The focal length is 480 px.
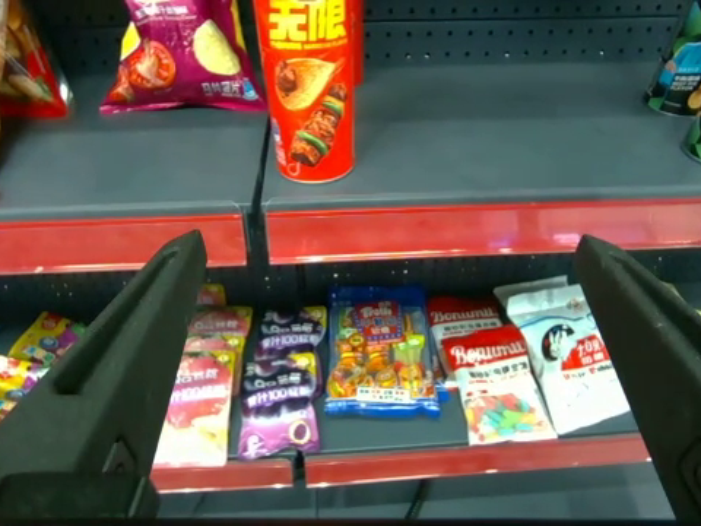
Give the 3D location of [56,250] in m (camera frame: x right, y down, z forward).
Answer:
(-0.220, -0.009, 0.360)

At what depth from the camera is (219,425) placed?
0.63 meters

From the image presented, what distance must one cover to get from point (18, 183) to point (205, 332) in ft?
1.30

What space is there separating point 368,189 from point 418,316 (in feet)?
1.41

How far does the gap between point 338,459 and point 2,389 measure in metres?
0.49

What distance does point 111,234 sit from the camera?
1.169ft

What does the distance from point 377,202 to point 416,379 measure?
38.8cm

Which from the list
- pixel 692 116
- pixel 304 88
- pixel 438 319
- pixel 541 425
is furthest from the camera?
pixel 438 319

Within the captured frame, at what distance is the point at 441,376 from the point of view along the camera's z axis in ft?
2.31

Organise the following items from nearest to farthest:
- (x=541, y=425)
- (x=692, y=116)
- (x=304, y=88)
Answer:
1. (x=304, y=88)
2. (x=692, y=116)
3. (x=541, y=425)

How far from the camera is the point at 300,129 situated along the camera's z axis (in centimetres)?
35.7

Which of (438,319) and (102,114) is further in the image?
(438,319)

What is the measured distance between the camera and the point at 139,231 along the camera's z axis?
0.36m

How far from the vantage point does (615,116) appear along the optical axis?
482mm

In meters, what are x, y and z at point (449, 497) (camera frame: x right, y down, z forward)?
(0.205, 0.484, 0.972)

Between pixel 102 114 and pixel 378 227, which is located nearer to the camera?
pixel 378 227

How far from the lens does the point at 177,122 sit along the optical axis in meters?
0.47

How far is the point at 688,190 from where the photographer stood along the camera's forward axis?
375 mm

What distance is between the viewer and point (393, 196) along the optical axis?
366mm

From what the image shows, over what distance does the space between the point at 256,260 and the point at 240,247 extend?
0.062 ft

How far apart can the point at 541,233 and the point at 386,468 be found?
1.362ft

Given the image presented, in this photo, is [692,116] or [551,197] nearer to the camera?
[551,197]

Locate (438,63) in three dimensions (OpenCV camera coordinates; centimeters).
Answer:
(10.9, -24.4, 58.6)
